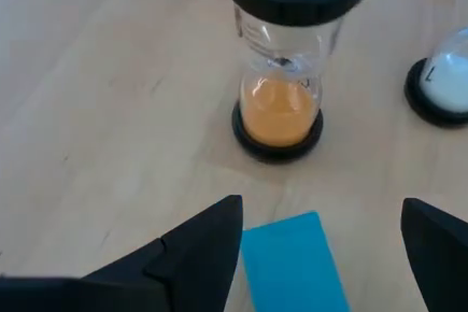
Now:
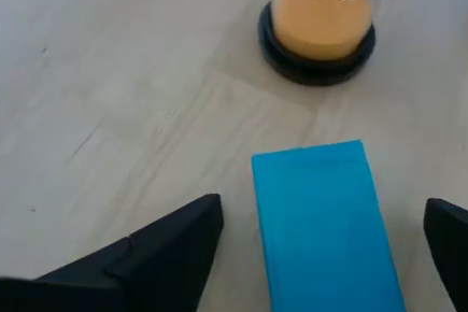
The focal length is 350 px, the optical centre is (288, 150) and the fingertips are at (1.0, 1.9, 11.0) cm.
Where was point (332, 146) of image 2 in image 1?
[296, 219]
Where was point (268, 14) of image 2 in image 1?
[238, 116]
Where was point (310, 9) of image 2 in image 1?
[269, 117]
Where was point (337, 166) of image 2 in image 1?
[300, 233]
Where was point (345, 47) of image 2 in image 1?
[299, 136]
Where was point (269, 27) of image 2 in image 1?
[240, 125]
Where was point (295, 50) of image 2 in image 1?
[261, 141]
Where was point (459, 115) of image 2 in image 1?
[391, 173]
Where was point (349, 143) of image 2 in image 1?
[307, 215]
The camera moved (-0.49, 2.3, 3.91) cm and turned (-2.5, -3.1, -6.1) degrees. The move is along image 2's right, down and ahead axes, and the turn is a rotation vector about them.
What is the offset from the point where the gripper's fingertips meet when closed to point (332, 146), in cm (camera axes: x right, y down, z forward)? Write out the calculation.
Same point in image 1: (296, 219)
Lens distortion: small
With the camera's turn undone = (296, 219) rotated by (2.5, 3.1, 6.1) degrees = (308, 205)
Parallax in y = 205 − 146 = 59 px
Pixels from centre = 205 − 150 = 55 px
Depth = (focal length × move down − pixels from centre × move ahead) / parallax = (350 × 2.3 − 55 × 3.91) / 59 = (805 − 215.05) / 59 = 589.95 / 59 = 10.0 cm
Right of the camera = (x − centre x) × depth / focal length = (332 − 288) × 10.0 / 350 = 1.3 cm
Down from the camera = (y − centre y) × depth / focal length = (146 − 150) × 10.0 / 350 = -0.1 cm
From the fingertips = (right, down, depth) − fingertips = (1.3, -0.1, 10.0) − (1.0, 1.9, 11.0) = (0.3, -2.0, -1.0) cm
Between the fingers? no
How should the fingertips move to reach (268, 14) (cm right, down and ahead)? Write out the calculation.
Same point in image 1: (238, 116)
Lens distortion: small
With the camera's turn undone = (238, 116) rotated by (2.5, 3.1, 6.1) degrees = (262, 97)
Parallax in y = 97 − 14 = 83 px
Pixels from centre = 97 − 150 = -53 px
Depth = (focal length × move down − pixels from centre × move ahead) / parallax = (350 × 2.3 − (-53) × 3.91) / 83 = (805 − (-207.23)) / 83 = 1012.23 / 83 = 12.2 cm
Right of the camera = (x − centre x) × depth / focal length = (268 − 288) × 12.2 / 350 = -0.7 cm
Down from the camera = (y − centre y) × depth / focal length = (14 − 150) × 12.2 / 350 = -4.7 cm
From the fingertips = (right, down, depth) − fingertips = (-0.7, -4.7, 12.2) − (1.0, 1.9, 11.0) = (-1.7, -6.6, 1.2) cm
Between the fingers? no
